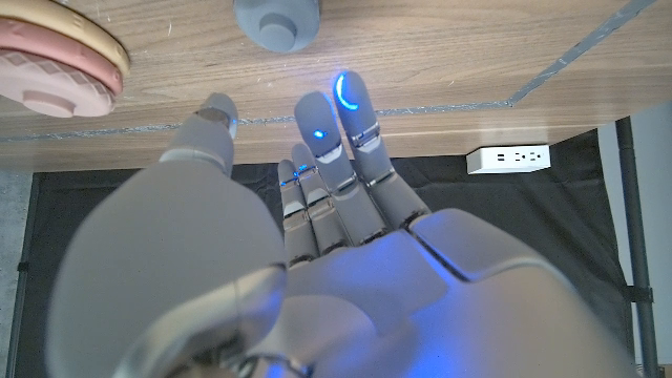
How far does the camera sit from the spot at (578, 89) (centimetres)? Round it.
30 centimetres
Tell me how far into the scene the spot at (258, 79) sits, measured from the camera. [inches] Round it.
10 inches
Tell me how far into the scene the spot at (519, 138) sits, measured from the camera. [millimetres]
470 millimetres
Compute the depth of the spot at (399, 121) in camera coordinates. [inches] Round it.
15 inches
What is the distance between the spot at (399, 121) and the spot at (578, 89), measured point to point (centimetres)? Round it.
22 centimetres
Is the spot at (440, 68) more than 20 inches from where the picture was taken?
no
